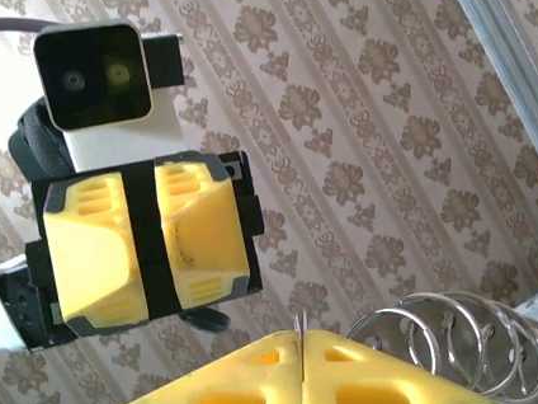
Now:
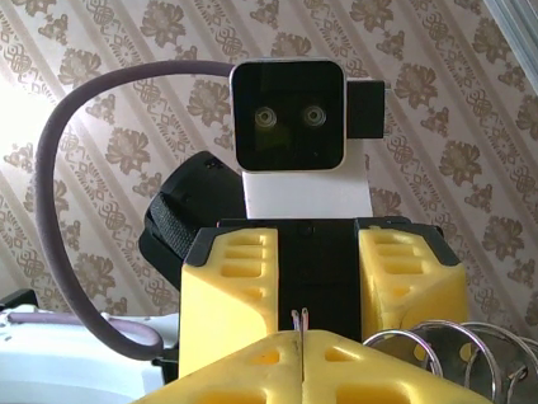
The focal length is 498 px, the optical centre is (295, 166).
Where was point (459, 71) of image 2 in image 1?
[421, 47]
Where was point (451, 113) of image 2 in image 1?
[412, 89]
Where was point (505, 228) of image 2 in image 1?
[463, 200]
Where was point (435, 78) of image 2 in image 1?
[398, 53]
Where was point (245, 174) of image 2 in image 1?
moved
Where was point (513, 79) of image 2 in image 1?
[473, 56]
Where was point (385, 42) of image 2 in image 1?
[349, 17]
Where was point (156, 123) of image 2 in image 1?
hidden
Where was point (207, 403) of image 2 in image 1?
on the gripper
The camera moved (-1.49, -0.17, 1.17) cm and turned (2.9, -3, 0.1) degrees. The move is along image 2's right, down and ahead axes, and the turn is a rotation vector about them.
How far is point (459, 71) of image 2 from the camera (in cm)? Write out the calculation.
In image 1: (421, 47)
Lens distortion: small
Without the rotation = (421, 47) rotated by (-2.9, 3, -0.1) degrees = (447, 72)
Disparity in x = 447 − 459 = -12 px
Pixels from centre = 447 − 295 = 152 px
Depth = (focal length × move right − pixels from centre × move ahead) / disparity = (498 × (-1.49) − 152 × 1.17) / (-12) = (-742.02 − 177.84) / (-12) = -919.86 / (-12) = 76.7 cm
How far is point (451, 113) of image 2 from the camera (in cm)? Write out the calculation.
In image 1: (412, 89)
Lens distortion: small
Without the rotation = (412, 89) rotated by (-2.9, 3, -0.1) degrees = (439, 114)
Disparity in x = 439 − 451 = -12 px
Pixels from centre = 439 − 295 = 144 px
Depth = (focal length × move right − pixels from centre × move ahead) / disparity = (498 × (-1.49) − 144 × 1.17) / (-12) = (-742.02 − 168.48) / (-12) = -910.5 / (-12) = 75.9 cm
